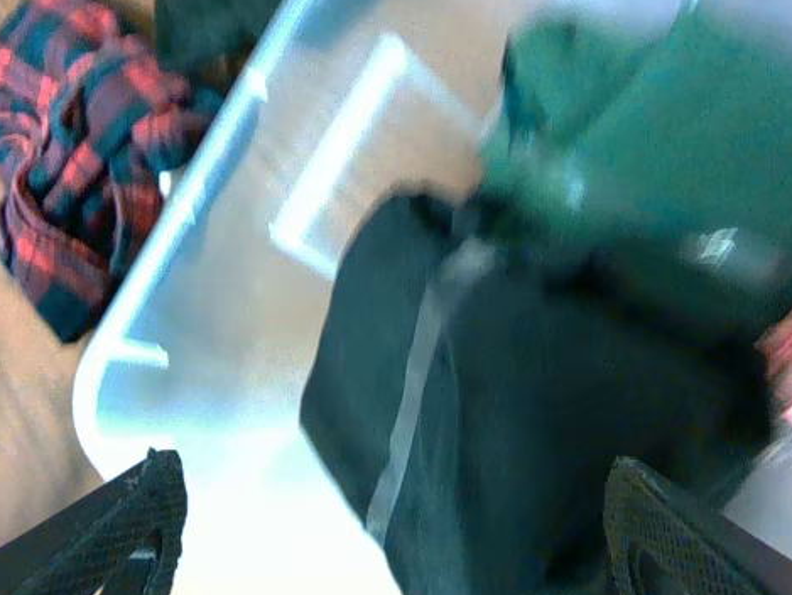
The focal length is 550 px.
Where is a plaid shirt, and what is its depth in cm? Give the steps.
Position in the image: (83, 120)
Edge pixels: (4, 259), (126, 36)
Span in pixels = √((126 − 4)² + (259 − 36)²) = 254 px
Real span ≈ 17.9 cm
Depth = focal length × real span ÷ span in pixels = 550 × 17.9 ÷ 254 = 38.8 cm
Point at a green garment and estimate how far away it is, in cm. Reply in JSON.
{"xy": [676, 146], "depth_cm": 18.8}
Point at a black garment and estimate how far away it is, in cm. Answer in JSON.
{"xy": [566, 386], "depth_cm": 14.5}
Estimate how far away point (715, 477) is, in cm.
14.4
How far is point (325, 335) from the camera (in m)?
0.21
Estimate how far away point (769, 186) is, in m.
0.18
